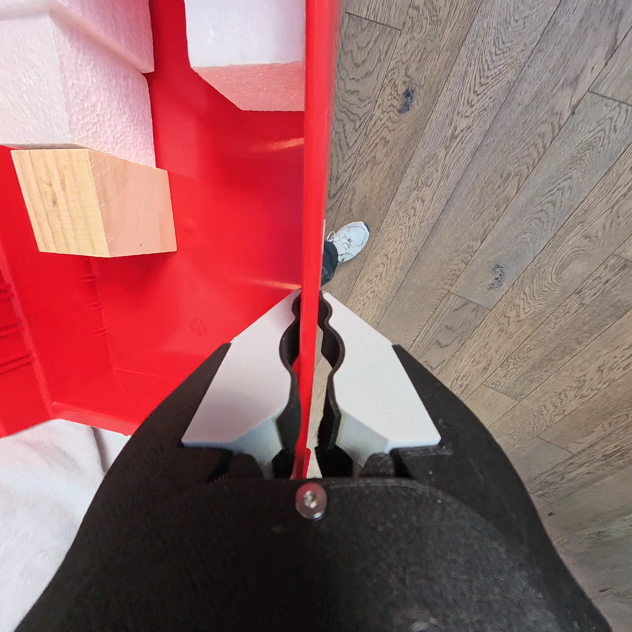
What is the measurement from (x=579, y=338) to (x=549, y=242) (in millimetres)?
374

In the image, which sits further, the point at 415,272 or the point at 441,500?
the point at 415,272

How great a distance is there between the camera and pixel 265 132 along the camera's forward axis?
0.500ft

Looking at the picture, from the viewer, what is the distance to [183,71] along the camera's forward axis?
0.151 metres

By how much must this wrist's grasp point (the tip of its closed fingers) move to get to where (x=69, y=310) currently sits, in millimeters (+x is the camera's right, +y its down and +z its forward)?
(-182, 9, 45)

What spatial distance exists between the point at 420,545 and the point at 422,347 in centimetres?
116.9

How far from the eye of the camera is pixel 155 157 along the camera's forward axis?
16.9cm

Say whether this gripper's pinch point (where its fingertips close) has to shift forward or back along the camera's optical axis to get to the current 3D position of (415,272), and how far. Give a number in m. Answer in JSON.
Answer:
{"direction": "forward", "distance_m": 0.842}

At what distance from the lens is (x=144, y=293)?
0.681 ft

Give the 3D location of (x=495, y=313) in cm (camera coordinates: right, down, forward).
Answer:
(65.8, -0.8, 97.4)

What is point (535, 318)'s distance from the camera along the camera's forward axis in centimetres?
93.8

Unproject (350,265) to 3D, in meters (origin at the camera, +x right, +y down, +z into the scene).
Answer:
(0.139, -0.203, 1.058)

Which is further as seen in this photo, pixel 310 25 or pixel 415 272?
pixel 415 272

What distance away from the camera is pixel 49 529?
28.7cm

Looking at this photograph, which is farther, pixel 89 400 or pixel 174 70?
pixel 89 400

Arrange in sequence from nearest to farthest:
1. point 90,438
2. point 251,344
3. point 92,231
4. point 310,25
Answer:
point 310,25
point 251,344
point 92,231
point 90,438

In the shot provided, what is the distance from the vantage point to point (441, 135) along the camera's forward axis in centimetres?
78.8

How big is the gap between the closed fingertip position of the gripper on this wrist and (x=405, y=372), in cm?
8.2

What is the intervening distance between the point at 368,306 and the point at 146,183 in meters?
1.014

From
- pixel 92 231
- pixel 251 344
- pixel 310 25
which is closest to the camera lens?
pixel 310 25

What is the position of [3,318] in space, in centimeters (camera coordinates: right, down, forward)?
(-19.5, 0.2, 16.6)

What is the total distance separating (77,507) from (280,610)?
445 millimetres

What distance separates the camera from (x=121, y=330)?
0.223m

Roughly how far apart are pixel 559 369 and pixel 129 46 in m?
1.364

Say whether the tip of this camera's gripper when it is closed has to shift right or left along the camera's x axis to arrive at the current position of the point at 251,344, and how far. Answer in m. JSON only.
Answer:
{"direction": "left", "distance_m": 0.022}

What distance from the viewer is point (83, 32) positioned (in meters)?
0.119

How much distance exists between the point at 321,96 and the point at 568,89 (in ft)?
3.322
